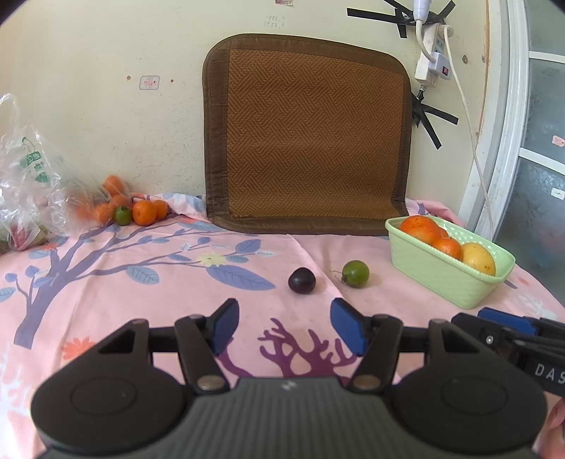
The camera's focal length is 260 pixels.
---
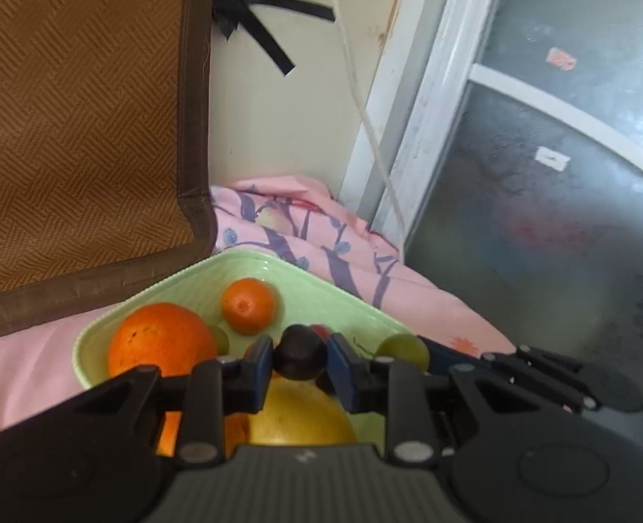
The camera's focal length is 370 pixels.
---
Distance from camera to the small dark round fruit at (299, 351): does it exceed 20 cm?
No

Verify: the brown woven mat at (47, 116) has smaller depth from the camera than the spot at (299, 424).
No

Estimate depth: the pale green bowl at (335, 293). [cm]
26.7 cm

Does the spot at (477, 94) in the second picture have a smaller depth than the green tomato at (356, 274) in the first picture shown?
No

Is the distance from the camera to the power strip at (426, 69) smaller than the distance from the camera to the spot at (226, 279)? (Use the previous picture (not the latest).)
No

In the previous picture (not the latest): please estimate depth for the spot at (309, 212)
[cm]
44.2 cm

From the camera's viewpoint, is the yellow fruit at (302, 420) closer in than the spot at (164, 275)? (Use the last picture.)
Yes

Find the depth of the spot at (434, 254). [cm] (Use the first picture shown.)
25.5 cm

